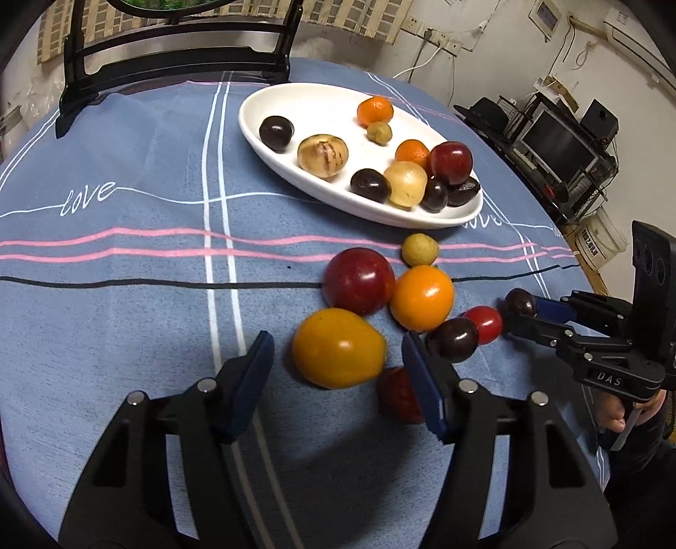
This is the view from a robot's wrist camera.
**Question:** which one closer to camera, the small yellow-green fruit near (419, 249) or the point at (363, 408)?
(a) the point at (363, 408) (b) the small yellow-green fruit near (419, 249)
**Answer:** a

**Question:** which one closer to camera, the yellow-orange fruit near (338, 348) or the red tomato near (485, 323)?
(a) the red tomato (b) the yellow-orange fruit
**Answer:** b

**Question:** which one closer to camera, the dark red plum near (359, 280) or the white plate near (295, 101)?
(a) the dark red plum (b) the white plate
**Answer:** a

